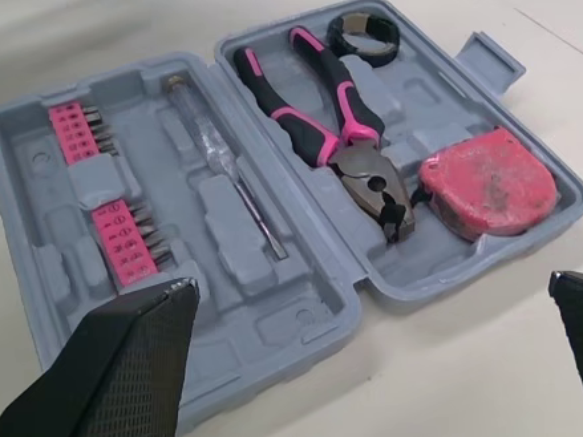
Q1. open gripper how much for the pink perforated handle at 128,254, in cm? Reply in plain English.
A1. Side to side, the width of the pink perforated handle at 128,254 is about 1.6 cm.

Q2. Estimate depth: the pink perforated handle at 128,254. I need it in cm. Reply in plain English.
A2. The depth of the pink perforated handle at 128,254 is 22.6 cm.

Q3. dist the grey tool case at 272,315 to the pink perforated handle at 128,254, in cm? Reply in plain English.
A3. The vector from the grey tool case at 272,315 to the pink perforated handle at 128,254 has a length of 6.8 cm.

